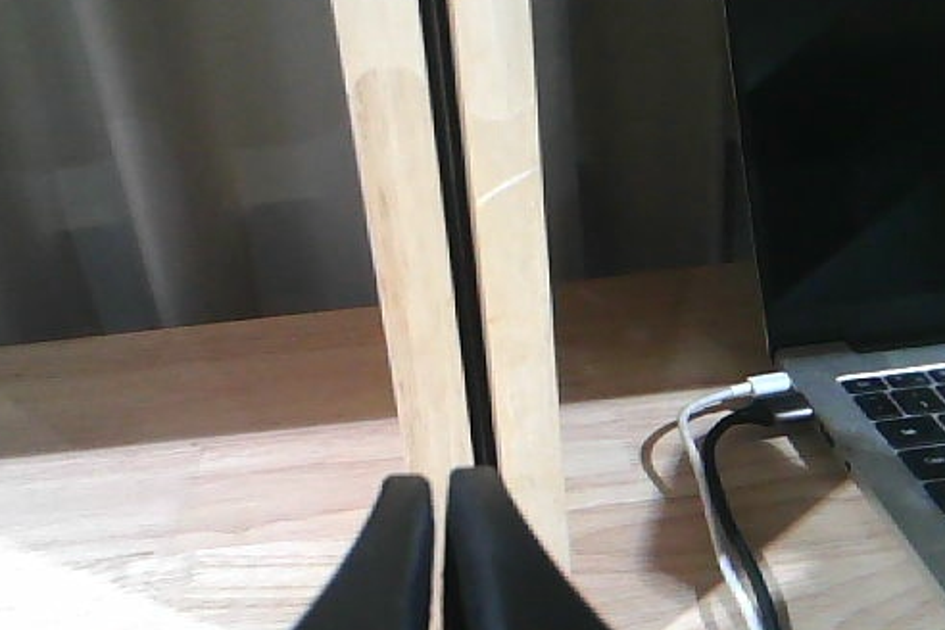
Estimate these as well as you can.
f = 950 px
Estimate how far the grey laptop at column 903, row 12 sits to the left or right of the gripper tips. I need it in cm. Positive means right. 21.4
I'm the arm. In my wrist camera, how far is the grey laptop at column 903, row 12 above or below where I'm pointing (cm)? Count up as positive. 3.4
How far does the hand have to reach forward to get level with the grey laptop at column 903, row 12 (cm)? 34.5
